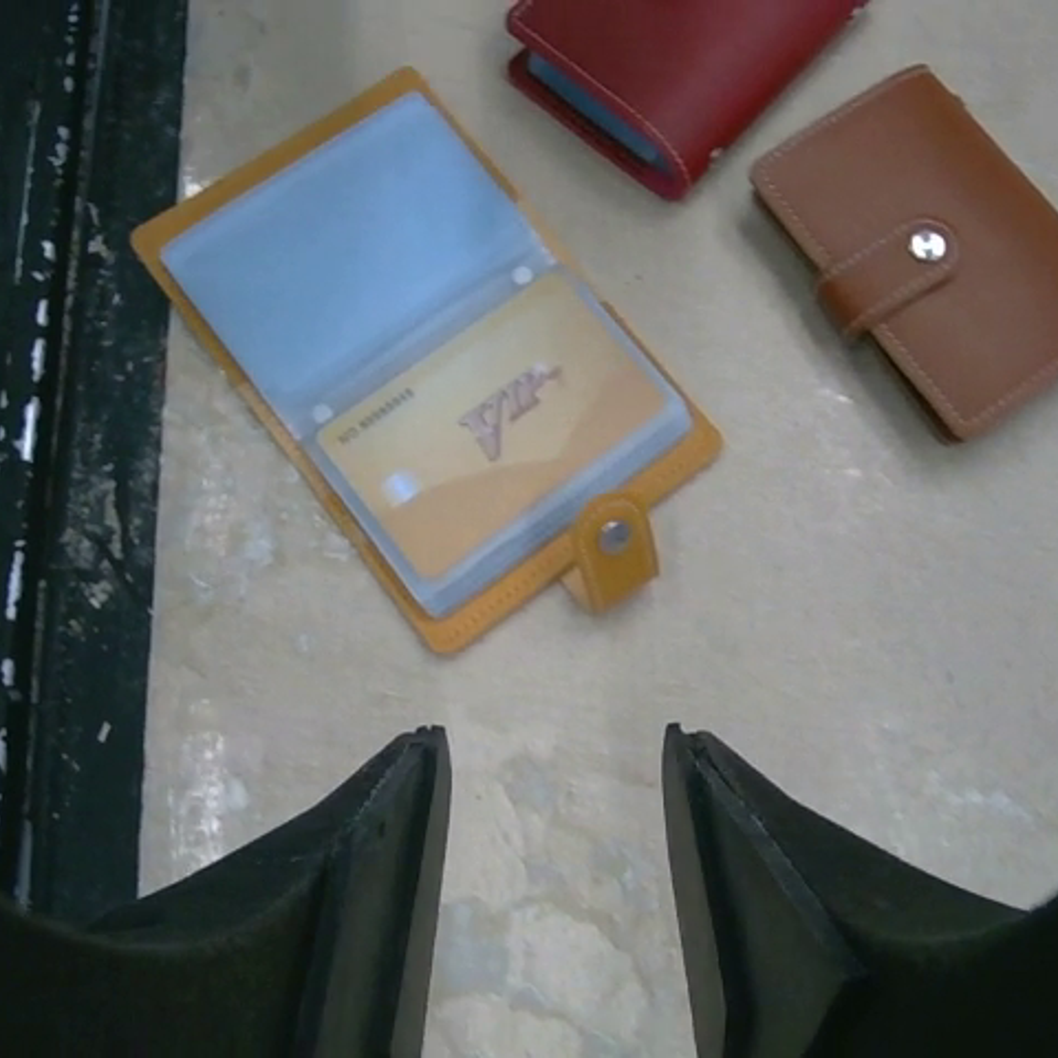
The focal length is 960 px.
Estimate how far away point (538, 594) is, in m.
0.27
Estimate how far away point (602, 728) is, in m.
0.27
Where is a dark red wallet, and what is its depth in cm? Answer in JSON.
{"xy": [660, 76], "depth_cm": 28.7}
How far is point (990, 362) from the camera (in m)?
0.27
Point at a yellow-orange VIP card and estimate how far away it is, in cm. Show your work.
Pixel: (530, 395)
Opposite edges: (370, 510), (617, 332)
Apparent size = √((617 − 370)² + (510 − 332)²) = 304 px
Real size ≈ 8.7 cm
Distance = focal length × real size ÷ apparent size = 960 × 8.7 ÷ 304 = 27.5 cm
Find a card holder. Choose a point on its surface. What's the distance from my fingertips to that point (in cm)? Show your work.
Where the fingertips would meet: at (554, 776), depth ≈ 14.6 cm
Card holder: at (466, 402), depth ≈ 27.2 cm
Forward = object depth − fingertip depth = 27.2 − 14.6 = 12.6 cm
Right of the fingertips ≈ -2.7 cm
Down from the fingertips ≈ -7.5 cm
Straight-line distance = √(forward² + right² + down²) = √(12.6² + (-2.7)² + (-7.5)²) = 14.9 cm
